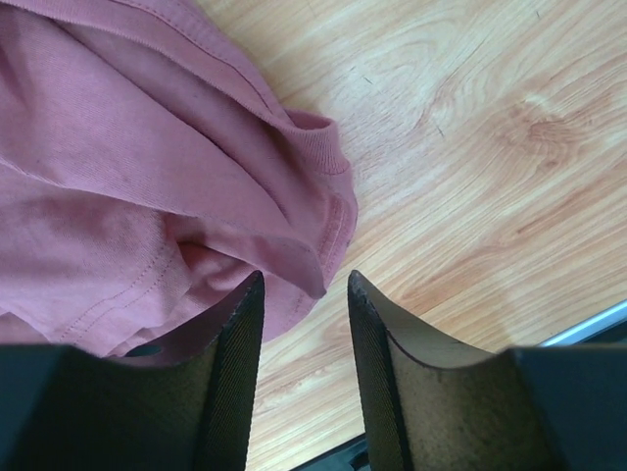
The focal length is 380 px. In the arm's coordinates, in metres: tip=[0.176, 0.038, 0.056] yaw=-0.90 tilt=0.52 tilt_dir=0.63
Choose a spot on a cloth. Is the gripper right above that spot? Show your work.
Cloth: pixel (160, 177)
Spot straight below the gripper: (305, 262)
Error right in the image ≈ -0.056 m
Error up in the image ≈ 0.041 m
Image right, in the arm's axes = (cos(yaw), sin(yaw)) = (cos(-0.90), sin(-0.90)) = (0.622, -0.783)
Image up, in the arm's axes = (-sin(yaw), cos(yaw)) = (0.783, 0.622)
Move = error right · image right + error up · image up = -0.056 · (0.622, -0.783) + 0.041 · (0.783, 0.622) = (-0.003, 0.069) m
New position = tip + move = (0.176, 0.038) + (-0.003, 0.069) = (0.173, 0.107) m
Length of the move = √((-0.003)² + 0.069²) = 0.069 m
Lined up (within 0.02 m)? 0.069 ≥ 0.02, so no
